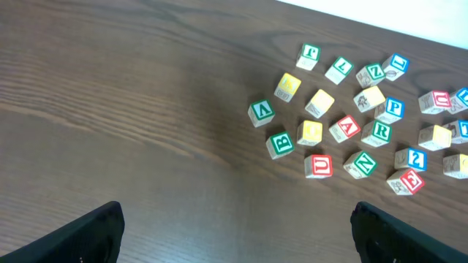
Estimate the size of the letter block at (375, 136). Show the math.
Actual size ≈ 3.8 cm
Edges: (372, 145), (381, 123)
Apparent size = √((381 − 372)² + (145 − 123)²) = 24 px
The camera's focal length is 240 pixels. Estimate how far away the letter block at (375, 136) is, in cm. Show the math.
Distance from the camera = focal length × actual size ÷ apparent size = 240 × 3.8 ÷ 24 = 38.0 cm
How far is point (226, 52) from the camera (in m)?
0.43
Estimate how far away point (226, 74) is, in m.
0.41
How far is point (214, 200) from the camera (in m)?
0.35
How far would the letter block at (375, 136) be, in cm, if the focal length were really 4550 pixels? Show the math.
Distance from the camera = focal length × actual size ÷ apparent size = 4550 × 3.8 ÷ 24 = 720.4 cm
